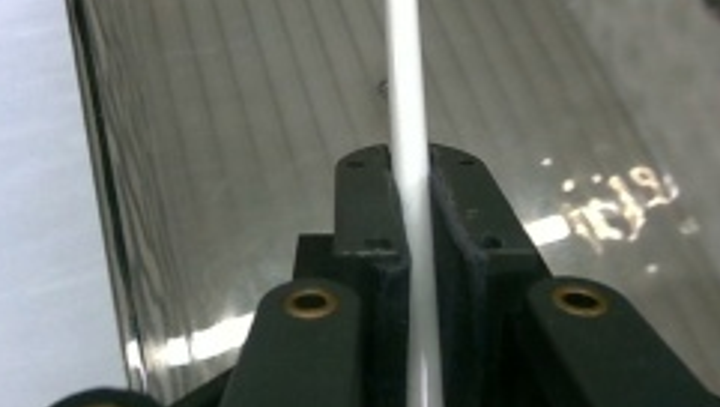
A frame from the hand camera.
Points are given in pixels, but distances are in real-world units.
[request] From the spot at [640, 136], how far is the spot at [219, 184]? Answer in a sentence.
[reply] I get 133 mm.
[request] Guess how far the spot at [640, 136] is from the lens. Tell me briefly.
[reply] Roughly 206 mm.
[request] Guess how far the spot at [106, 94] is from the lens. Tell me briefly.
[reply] 124 mm or so.
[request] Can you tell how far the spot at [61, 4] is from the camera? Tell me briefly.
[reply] 212 mm.
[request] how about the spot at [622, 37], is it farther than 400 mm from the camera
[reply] No
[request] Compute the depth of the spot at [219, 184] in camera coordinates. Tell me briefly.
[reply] Close to 190 mm.
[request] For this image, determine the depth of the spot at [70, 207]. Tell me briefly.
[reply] 186 mm or so.
